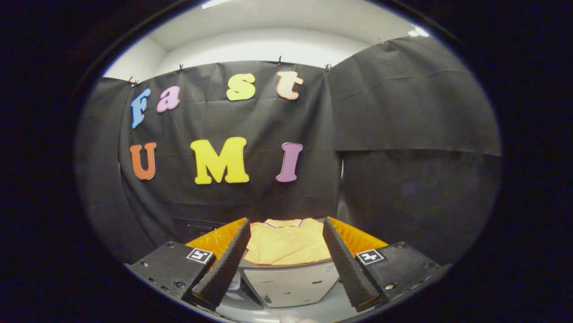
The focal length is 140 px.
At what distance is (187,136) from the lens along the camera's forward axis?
2.420 feet

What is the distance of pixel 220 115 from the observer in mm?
789

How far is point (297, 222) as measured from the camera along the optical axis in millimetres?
552

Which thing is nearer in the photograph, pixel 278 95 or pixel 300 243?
pixel 300 243

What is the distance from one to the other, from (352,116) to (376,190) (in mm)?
502

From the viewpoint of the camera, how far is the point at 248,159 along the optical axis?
0.860m

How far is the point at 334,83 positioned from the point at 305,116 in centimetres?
38.4

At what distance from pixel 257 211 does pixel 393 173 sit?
86.1 centimetres

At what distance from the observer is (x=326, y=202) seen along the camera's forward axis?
0.906 m

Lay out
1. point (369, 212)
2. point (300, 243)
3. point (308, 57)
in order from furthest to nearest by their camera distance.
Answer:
point (308, 57) > point (369, 212) > point (300, 243)

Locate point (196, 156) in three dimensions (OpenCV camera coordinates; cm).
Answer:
(-59.2, -4.8, 76.5)

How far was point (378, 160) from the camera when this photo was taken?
0.643 m

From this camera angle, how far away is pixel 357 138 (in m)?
0.746

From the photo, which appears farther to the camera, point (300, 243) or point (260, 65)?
point (260, 65)

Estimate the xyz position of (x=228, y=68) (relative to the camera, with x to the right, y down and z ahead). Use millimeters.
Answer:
(-465, -802, 766)

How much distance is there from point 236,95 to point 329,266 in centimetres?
110.7

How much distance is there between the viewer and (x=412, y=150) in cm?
45.2

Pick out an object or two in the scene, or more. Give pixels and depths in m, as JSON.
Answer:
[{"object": "yellow polo shirt", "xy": [286, 242], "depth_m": 0.422}]
